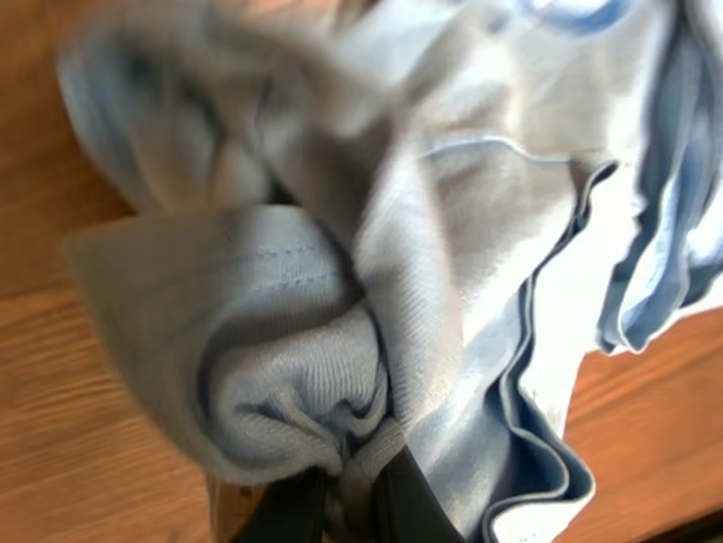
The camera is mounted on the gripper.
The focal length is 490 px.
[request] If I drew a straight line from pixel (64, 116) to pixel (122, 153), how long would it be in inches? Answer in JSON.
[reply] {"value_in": 1.0}
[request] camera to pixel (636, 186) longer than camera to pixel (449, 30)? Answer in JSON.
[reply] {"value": true}
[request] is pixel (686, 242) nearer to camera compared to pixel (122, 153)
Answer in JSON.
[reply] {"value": false}
